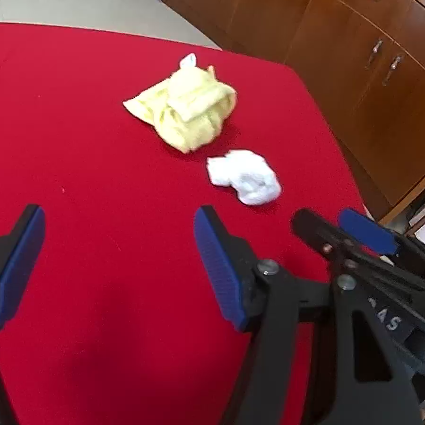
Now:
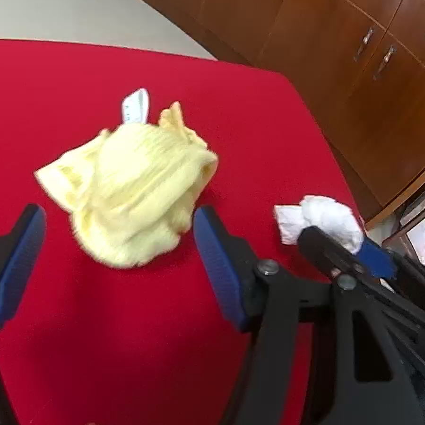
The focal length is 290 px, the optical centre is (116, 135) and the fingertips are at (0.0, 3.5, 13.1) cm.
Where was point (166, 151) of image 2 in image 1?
[207, 81]
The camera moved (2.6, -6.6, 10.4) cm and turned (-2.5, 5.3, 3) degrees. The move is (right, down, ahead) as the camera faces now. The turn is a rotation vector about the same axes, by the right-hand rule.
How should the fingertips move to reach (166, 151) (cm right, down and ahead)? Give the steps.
Same point in image 1: (207, 81)
Lens distortion: small
Without the rotation = (207, 81) rotated by (2.5, -5.3, -3) degrees = (176, 65)
Disparity in y = 65 − 151 = -86 px
Pixels from centre = 65 − 135 = -70 px
Depth = (focal length × move down − pixels from centre × move ahead) / disparity = (290 × (-6.6) − (-70) × 10.4) / (-86) = (-1914 − (-728)) / (-86) = -1186 / (-86) = 13.8 cm
Right of the camera = (x − centre x) × depth / focal length = (166 − 116) × 13.8 / 290 = 2.4 cm
Down from the camera = (y − centre y) × depth / focal length = (151 − 135) × 13.8 / 290 = 0.8 cm
Offset = (right, down, depth) − fingertips = (2.4, 0.8, 13.8) − (0.0, 3.5, 13.1) = (2.4, -2.7, 0.7) cm
Between the fingers? no
